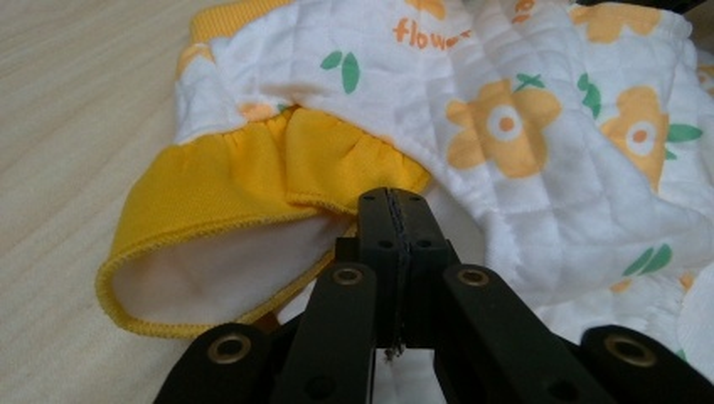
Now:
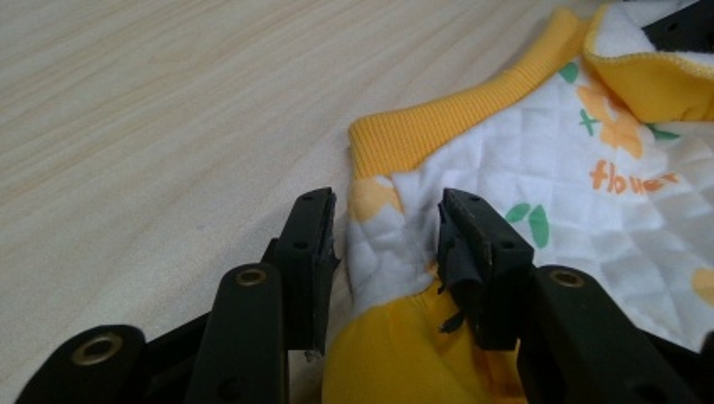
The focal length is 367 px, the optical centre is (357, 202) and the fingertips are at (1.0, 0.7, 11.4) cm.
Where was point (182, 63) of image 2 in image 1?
[58, 12]
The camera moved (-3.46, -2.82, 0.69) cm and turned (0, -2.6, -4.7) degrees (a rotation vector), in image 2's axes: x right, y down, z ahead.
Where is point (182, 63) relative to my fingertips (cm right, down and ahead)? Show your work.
Same point in image 1: (58, 12)
Lens distortion: small
Without the rotation = (58, 12) rotated by (0, 2.6, 4.7) degrees = (100, -4)
Disparity in x = 100 − 182 = -82 px
Pixels from centre = 100 − 357 = -257 px
Depth = (focal length × move right − pixels from centre × move ahead) ÷ disparity = (367 × (-3.46) − (-257) × 0.69) ÷ (-82) = (-1269.82 − (-177.33)) ÷ (-82) = -1092.49 ÷ (-82) = 13.3 cm
Right of the camera = (x − centre x) × depth ÷ focal length = (182 − 357) × 13.3 ÷ 367 = -6.3 cm
Down from the camera = (y − centre y) × depth ÷ focal length = (63 − 202) × 13.3 ÷ 367 = -5.0 cm
From the fingertips = (right, down, depth) − fingertips = (-6.3, -5.0, 13.3) − (1.0, 0.7, 11.4) = (-7.3, -5.7, 1.9) cm
Between the fingers? no
